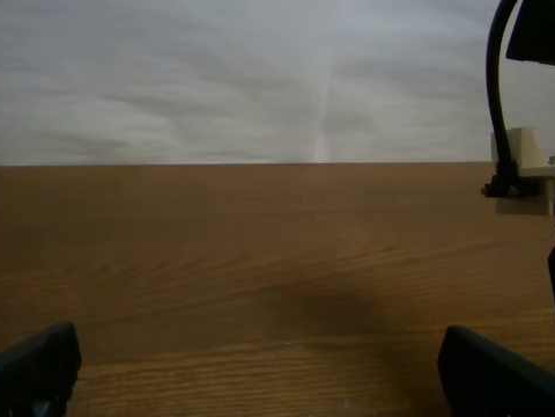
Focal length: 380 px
[request] is the camera less than 20 cm away from the surface at (x=17, y=301)
Reply YES or NO.
[reply] NO.
[request] What's the depth of the surface at (x=415, y=81) in this frame (cm)?
[reply] 67.2 cm.
[request] What's the z-distance of the surface at (x=249, y=397) from the camera (cm)?
[reply] 27.4 cm.
[request] What's the length of the vector from the surface at (x=104, y=71) to the surface at (x=156, y=381) (cm)?
[reply] 45.7 cm.
[request] Determine whether the surface at (x=50, y=19) is positioned at a distance of less than 30 cm from the camera. Reply YES or NO.
[reply] NO.
[request] How far off is the surface at (x=156, y=381) from whoever took this picture (cm)?
[reply] 27.5 cm.
[request] Next, the distance between the surface at (x=50, y=19) and the surface at (x=249, y=397). (Unit: cm)
[reply] 53.7 cm.
